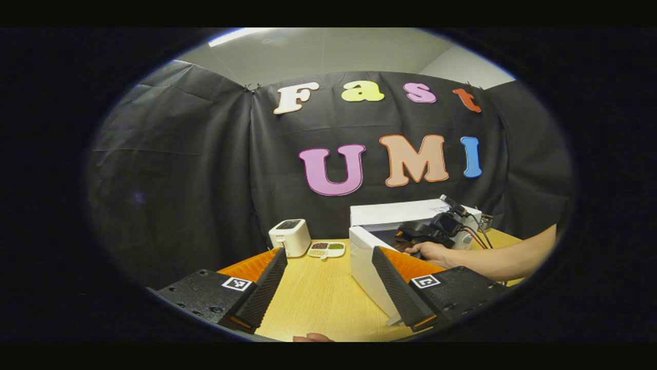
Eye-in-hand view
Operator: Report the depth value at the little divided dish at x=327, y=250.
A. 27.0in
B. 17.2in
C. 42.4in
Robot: A
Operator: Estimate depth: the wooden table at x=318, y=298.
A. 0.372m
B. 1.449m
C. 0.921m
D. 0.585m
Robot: A
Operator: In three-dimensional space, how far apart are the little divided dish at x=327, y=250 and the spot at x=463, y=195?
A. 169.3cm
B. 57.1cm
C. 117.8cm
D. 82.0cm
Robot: D
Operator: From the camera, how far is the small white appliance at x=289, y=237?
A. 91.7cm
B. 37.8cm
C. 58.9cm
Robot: C
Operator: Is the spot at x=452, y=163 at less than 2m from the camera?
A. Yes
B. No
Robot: A
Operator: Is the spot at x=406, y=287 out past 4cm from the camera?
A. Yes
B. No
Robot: A
